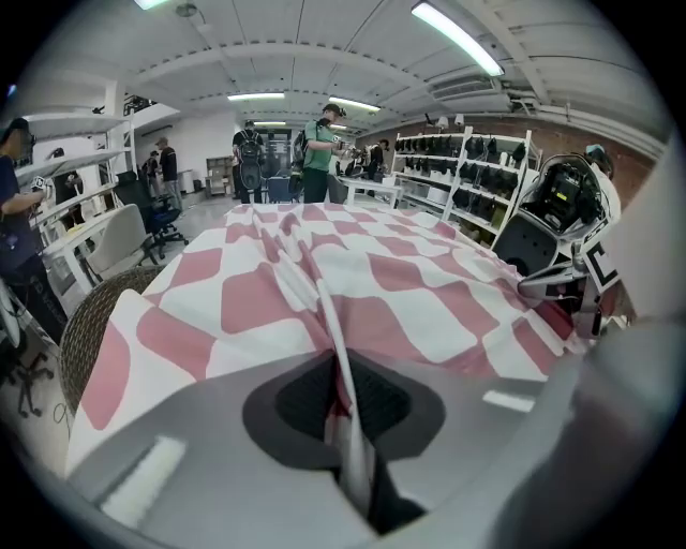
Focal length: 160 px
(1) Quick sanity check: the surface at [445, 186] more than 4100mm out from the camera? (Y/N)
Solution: N.
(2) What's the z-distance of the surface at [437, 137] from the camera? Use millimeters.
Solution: Approx. 2119mm.
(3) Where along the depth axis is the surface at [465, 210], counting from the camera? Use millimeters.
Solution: Approx. 2037mm.
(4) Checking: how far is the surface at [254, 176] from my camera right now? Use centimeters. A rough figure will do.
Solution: Approx. 217cm.
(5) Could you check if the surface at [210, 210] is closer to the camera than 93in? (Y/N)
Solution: N.
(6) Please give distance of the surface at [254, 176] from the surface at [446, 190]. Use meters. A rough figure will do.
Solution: Approx. 3.27m.
